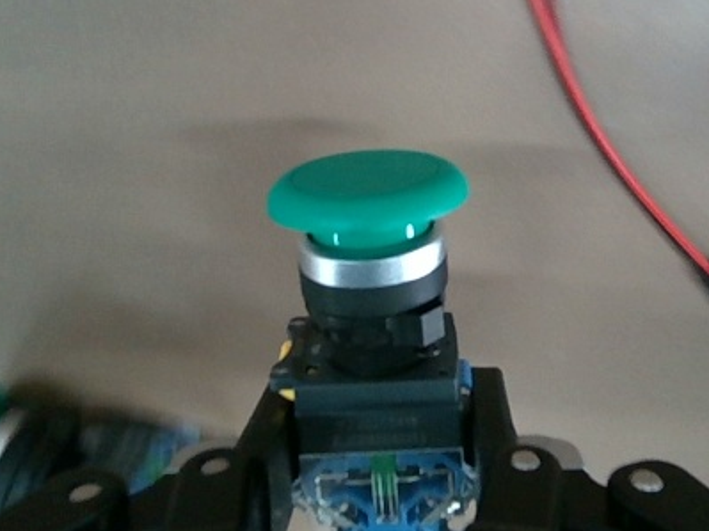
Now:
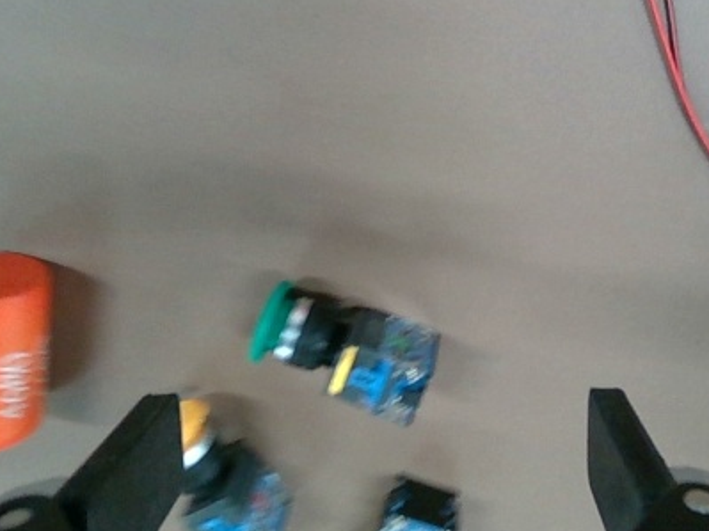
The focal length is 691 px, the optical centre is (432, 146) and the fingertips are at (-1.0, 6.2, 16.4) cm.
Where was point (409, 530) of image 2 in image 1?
out of view
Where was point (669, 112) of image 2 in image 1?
[550, 99]
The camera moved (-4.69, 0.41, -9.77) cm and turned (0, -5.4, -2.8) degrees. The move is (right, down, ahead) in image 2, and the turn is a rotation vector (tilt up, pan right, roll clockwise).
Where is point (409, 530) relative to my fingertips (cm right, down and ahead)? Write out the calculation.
In image 1: out of view, so can't triangulate
Depth ≈ 31.8 cm
Right of the camera = (x - centre x) * depth / focal length = (409 - 432) * 31.8 / 691 = -1.1 cm
Down from the camera = (y - centre y) * depth / focal length = (530 - 146) * 31.8 / 691 = 17.7 cm
From the fingertips = (right, down, depth) - fingertips = (-1.1, 17.7, 31.8) - (-1.0, 6.2, 16.4) = (-0.1, 11.5, 15.4) cm
Would the fingertips close on that exact spot? no
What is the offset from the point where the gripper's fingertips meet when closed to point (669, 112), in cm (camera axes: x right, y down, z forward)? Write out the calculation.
In image 1: (550, 99)
Lens distortion: small
Corrected for the turn = (550, 99) rotated by (0, 5.4, 2.8) degrees = (621, 106)
Shift in x = 621 - 669 = -48 px
Pixels from centre = 621 - 432 = 189 px
Depth = (focal length * move right - pixels from centre * move ahead) / shift = (691 * (-4.69) - 189 * (-9.77)) / (-48) = (-3240.79 - (-1846.53)) / (-48) = -1394.26 / (-48) = 29.0 cm
Right of the camera = (x - centre x) * depth / focal length = (669 - 432) * 29.0 / 691 = 9.9 cm
Down from the camera = (y - centre y) * depth / focal length = (112 - 146) * 29.0 / 691 = -1.4 cm
From the fingertips = (right, down, depth) - fingertips = (9.9, -1.4, 29.0) - (-1.0, 6.2, 16.4) = (10.9, -7.6, 12.6) cm
Would the fingertips close on that exact spot? no
